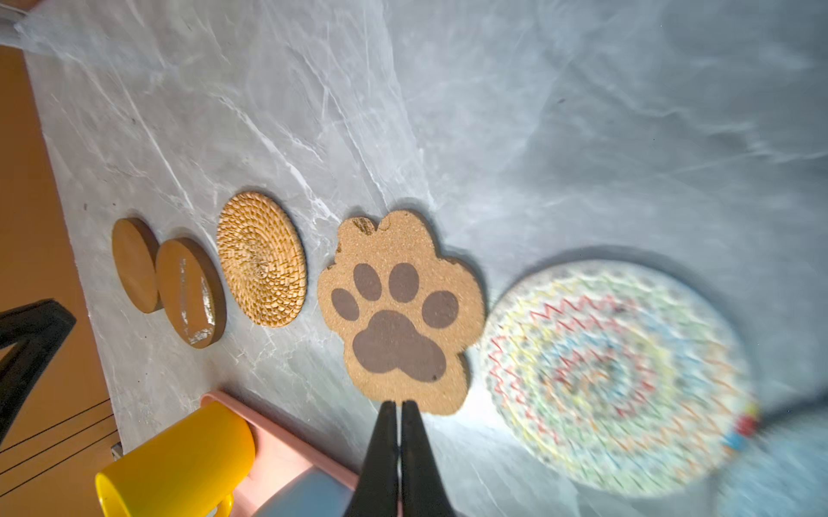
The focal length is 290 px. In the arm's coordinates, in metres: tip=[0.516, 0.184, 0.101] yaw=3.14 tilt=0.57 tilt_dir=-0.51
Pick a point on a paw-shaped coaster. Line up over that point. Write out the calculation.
Paw-shaped coaster: at (401, 300)
Spot straight below the gripper: (467, 323)
Offset right in the image ≈ -0.041 m
Offset up in the image ≈ 0.005 m
Image right, in the arm's axes = (cos(yaw), sin(yaw)) = (cos(3.14), sin(3.14)) = (-1.000, 0.002)
Image up, in the arm's axes = (-sin(yaw), cos(yaw)) = (-0.002, -1.000)
Move = offset right × image right + offset up × image up = -0.041 × (-1.000, 0.002) + 0.005 × (-0.002, -1.000) = (0.041, -0.005) m
Target = tip + move = (0.516, 0.184) + (0.041, -0.005) = (0.557, 0.179) m
Distance to move = √(0.041² + (-0.005)²) = 0.041 m
Already lined up (within 0.02 m)? 0.041 ≥ 0.02, so no
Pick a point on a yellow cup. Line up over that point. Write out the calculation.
Yellow cup: at (179, 476)
Spot straight below the gripper: (467, 323)
Offset right in the image ≈ -0.216 m
Offset up in the image ≈ -0.148 m
Image right, in the arm's axes = (cos(yaw), sin(yaw)) = (cos(3.14), sin(3.14)) = (-1.000, 0.002)
Image up, in the arm's axes = (-sin(yaw), cos(yaw)) = (-0.002, -1.000)
Move = offset right × image right + offset up × image up = -0.216 × (-1.000, 0.002) + (-0.148) × (-0.002, -1.000) = (0.216, 0.148) m
Target = tip + move = (0.516, 0.184) + (0.216, 0.148) = (0.732, 0.332) m
Distance to move = √(0.216² + 0.148²) = 0.262 m
Already lined up (within 0.02 m)? 0.262 ≥ 0.02, so no
